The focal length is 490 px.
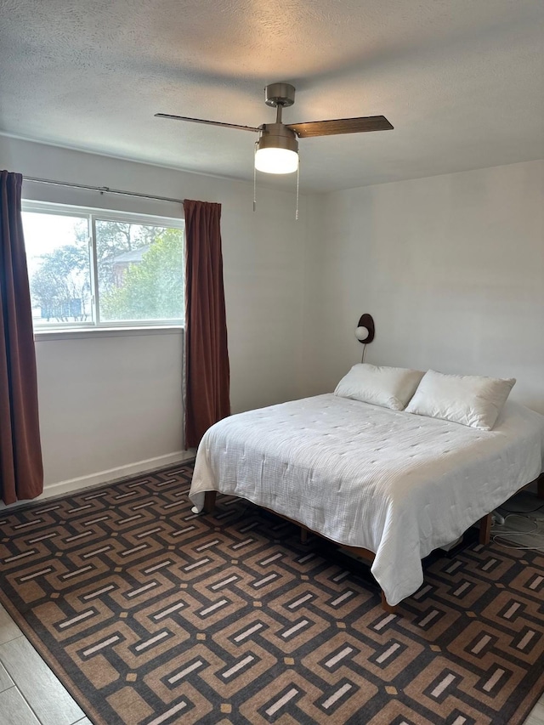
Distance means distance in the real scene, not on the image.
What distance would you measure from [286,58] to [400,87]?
1.98ft

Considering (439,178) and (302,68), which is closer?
(302,68)

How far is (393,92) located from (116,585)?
2.75 metres

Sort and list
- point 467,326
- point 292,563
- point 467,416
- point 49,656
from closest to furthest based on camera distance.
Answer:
point 49,656, point 292,563, point 467,416, point 467,326

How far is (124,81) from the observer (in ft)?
7.28

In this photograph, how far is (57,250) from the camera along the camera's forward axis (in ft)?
11.3

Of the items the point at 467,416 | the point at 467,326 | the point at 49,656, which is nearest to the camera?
the point at 49,656

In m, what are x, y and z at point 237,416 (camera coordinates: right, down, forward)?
(-0.23, 0.37, 3.30)

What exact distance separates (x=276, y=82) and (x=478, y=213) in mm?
2271

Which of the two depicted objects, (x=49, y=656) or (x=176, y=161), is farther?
(x=176, y=161)

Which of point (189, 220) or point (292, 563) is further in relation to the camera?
point (189, 220)

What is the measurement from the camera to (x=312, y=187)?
4547 mm

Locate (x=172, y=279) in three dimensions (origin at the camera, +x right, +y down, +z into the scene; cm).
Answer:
(-83, -70, 413)

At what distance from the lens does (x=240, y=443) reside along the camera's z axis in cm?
297

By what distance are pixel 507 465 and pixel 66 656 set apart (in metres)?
2.46

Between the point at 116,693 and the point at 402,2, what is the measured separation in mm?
2572

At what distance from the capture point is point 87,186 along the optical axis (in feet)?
11.3

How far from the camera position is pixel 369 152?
10.9ft

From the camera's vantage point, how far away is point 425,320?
4.21 m

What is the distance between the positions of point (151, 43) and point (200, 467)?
2.29 meters

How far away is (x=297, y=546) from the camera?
287cm

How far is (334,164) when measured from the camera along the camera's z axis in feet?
12.0

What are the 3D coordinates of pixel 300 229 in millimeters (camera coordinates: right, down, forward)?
(289, -1353, 4980)
